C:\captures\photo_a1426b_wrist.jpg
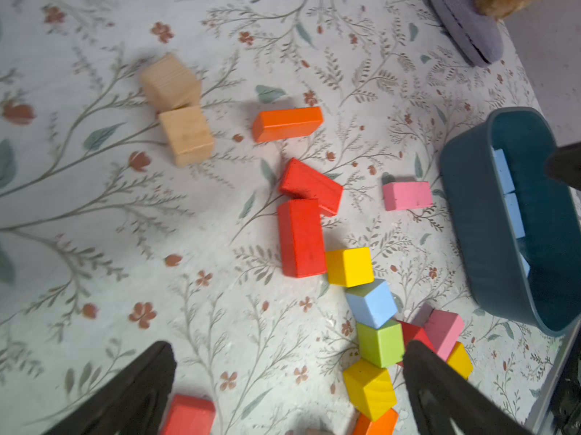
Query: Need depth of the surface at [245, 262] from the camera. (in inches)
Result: about 7.7 inches
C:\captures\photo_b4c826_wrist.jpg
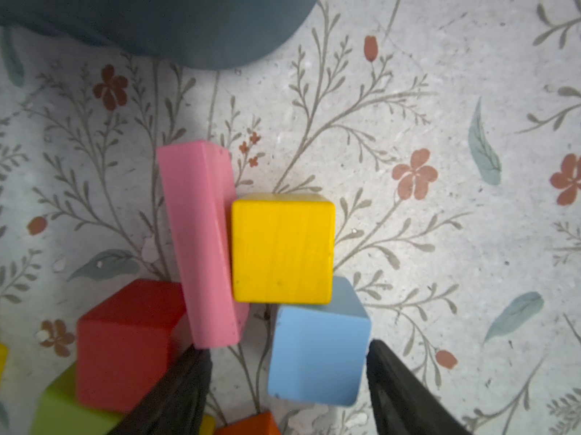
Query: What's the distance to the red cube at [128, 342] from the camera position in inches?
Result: about 3.2 inches
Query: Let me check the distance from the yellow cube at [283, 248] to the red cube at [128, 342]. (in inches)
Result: about 2.3 inches
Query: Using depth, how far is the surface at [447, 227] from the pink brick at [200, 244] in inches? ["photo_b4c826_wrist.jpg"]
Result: about 4.0 inches
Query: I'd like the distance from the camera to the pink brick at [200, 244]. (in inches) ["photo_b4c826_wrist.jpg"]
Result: about 3.1 inches
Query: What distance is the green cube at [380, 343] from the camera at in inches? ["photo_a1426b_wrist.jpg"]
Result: about 8.2 inches
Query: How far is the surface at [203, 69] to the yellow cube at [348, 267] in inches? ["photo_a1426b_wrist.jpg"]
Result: about 7.8 inches
